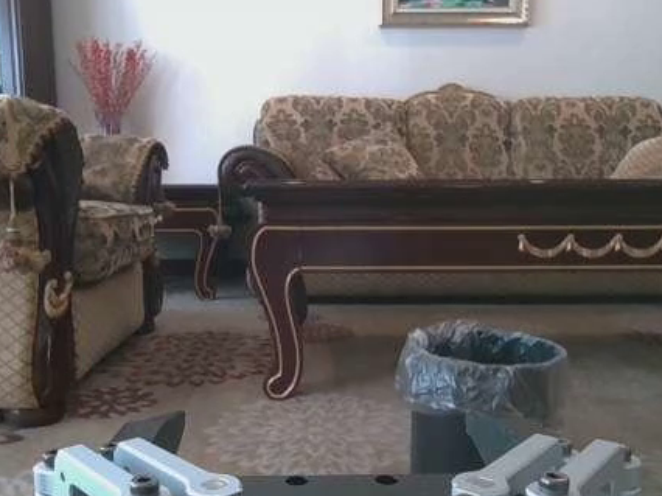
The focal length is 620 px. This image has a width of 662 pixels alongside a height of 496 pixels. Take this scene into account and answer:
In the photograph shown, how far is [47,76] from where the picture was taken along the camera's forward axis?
3297mm

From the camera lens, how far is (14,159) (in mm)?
1068

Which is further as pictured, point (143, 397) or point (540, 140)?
point (540, 140)

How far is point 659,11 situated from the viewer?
11.503ft

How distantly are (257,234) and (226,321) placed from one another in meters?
0.99

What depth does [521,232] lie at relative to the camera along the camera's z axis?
4.758 feet

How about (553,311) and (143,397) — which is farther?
(553,311)

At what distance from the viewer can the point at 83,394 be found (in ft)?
4.83

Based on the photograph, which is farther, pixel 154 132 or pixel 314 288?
pixel 154 132

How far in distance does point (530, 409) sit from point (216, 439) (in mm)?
654

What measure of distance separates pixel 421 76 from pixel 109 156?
205.4 centimetres

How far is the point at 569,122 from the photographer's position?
3.22 m

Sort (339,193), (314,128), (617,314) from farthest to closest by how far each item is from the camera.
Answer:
(314,128) → (617,314) → (339,193)

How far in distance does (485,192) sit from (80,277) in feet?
3.12

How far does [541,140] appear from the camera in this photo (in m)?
3.21

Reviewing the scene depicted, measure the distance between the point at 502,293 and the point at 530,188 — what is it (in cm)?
139.9

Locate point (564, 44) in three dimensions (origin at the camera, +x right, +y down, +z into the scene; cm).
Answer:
(128.3, -111.6, 351.0)

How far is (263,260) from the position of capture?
1436mm

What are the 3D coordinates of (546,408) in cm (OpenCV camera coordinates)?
(29.7, 22.2, 85.3)

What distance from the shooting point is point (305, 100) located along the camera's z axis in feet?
10.54

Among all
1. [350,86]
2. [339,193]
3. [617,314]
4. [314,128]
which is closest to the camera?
[339,193]

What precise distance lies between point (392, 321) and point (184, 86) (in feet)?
6.38

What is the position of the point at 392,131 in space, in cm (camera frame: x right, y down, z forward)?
(30.9, -58.9, 319.0)
